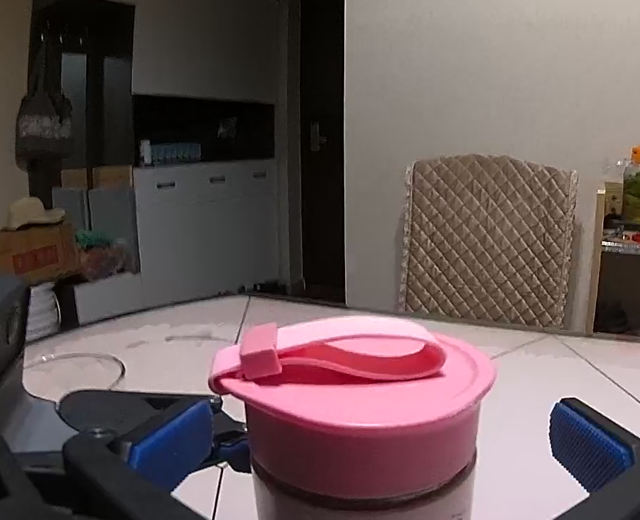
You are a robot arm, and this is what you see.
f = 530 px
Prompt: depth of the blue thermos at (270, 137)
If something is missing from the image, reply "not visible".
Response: not visible

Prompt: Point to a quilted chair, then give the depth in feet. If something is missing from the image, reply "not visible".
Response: (491, 241), 3.9 ft

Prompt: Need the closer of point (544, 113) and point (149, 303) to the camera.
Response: point (544, 113)

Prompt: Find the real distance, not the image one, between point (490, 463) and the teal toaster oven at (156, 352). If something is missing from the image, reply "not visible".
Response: not visible

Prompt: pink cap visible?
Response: yes

